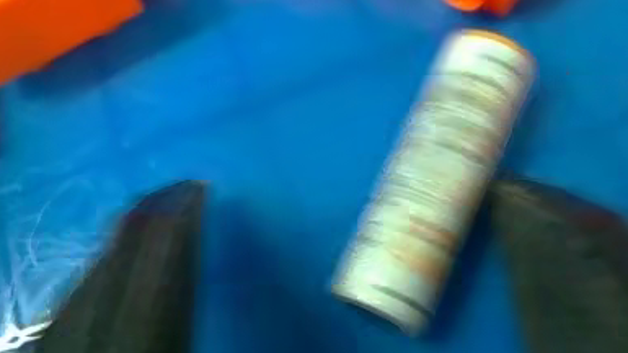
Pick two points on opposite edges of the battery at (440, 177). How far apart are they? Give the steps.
Physical size ≈ 1.5 cm
Edges: (390, 154), (482, 197)
Size in pixels = √((482 - 390)² + (197 - 154)²) = 102 px
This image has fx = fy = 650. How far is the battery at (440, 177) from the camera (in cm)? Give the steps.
Distance from the camera = focal length × physical size / size in pixels = 650 × 1.5 / 102 = 9.6 cm
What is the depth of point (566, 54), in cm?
11.3
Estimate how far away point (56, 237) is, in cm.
11.3
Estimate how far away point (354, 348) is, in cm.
9.8
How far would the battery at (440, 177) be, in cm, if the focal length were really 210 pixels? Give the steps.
Distance from the camera = focal length × physical size / size in pixels = 210 × 1.5 / 102 = 3.1 cm
